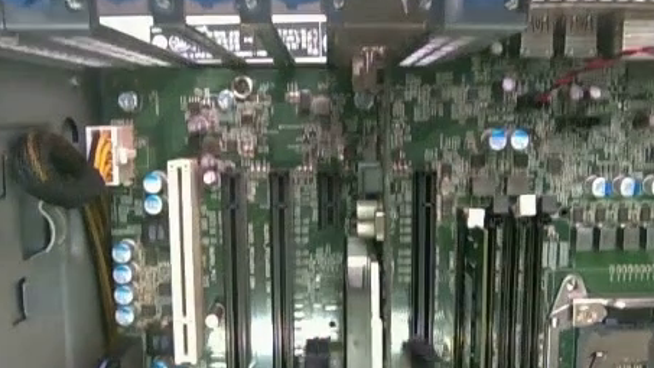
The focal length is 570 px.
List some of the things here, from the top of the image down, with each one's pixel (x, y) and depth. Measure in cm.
- blue capacitor: [520, 139], 23.7 cm
- blue capacitor: [497, 139], 23.8 cm
- black cable bundle: [44, 162], 18.2 cm
- blue capacitor: [153, 182], 23.8 cm
- black memory slot: [425, 184], 24.4 cm
- black memory slot: [328, 184], 24.5 cm
- white expansion slot: [184, 185], 23.2 cm
- blue capacitor: [153, 204], 23.9 cm
- blue capacitor: [121, 251], 24.0 cm
- blue capacitor: [123, 273], 24.0 cm
- blue capacitor: [123, 293], 24.1 cm
- blue capacitor: [124, 315], 24.3 cm

